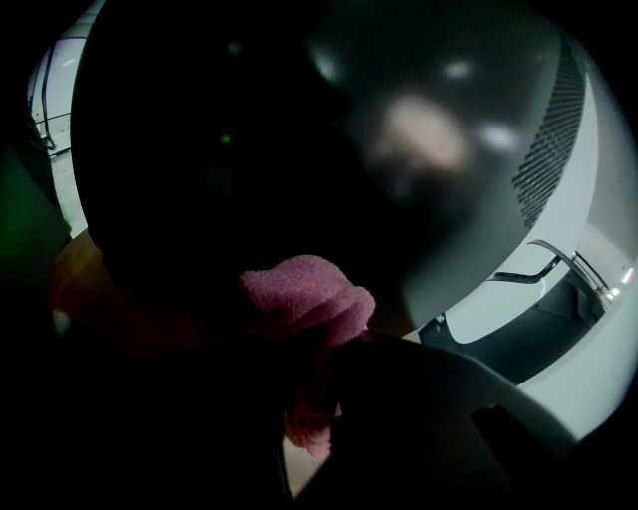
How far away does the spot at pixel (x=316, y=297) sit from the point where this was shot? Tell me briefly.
Maybe 3.7 inches.
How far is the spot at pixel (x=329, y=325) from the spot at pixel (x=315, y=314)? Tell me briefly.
0.5 inches
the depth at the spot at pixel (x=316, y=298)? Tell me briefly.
Looks like 3.7 inches.
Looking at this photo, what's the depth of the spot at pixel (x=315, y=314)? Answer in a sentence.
It's 3.7 inches away.
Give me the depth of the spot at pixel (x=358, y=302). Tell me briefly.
Around 3.9 inches.
